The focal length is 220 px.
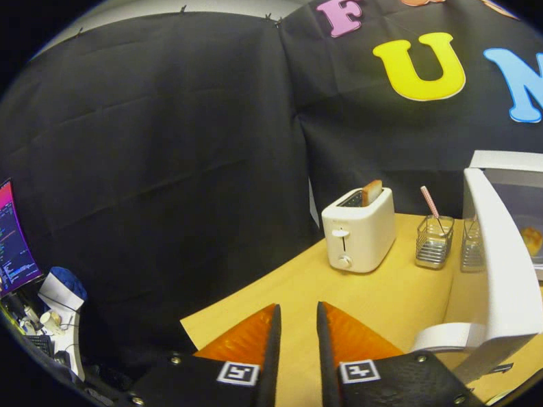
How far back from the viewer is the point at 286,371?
0.800 ft

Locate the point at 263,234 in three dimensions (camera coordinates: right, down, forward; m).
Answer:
(-0.033, 0.140, 0.865)

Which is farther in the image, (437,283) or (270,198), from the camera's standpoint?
(270,198)

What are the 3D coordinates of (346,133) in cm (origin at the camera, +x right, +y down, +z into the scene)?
(28.5, -32.5, 81.1)

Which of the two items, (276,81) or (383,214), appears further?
(276,81)

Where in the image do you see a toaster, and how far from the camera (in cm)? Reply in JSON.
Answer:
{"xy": [359, 232], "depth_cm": 40.7}

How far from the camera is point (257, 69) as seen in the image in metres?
0.784

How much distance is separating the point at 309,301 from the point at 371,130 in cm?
69.0

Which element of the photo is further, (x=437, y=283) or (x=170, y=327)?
(x=170, y=327)

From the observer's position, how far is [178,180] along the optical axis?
0.695 metres

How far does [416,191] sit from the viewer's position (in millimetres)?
659

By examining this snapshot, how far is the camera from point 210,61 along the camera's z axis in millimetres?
683

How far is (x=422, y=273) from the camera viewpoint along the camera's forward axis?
1.240 feet

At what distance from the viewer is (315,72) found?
80.4cm

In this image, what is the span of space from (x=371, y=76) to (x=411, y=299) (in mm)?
821

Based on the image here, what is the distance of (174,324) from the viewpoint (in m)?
0.691

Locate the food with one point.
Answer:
[533,239]

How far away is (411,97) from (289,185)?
0.610m

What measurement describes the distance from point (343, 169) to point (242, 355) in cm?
88.8

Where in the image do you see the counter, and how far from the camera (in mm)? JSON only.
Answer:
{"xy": [382, 297], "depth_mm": 355}
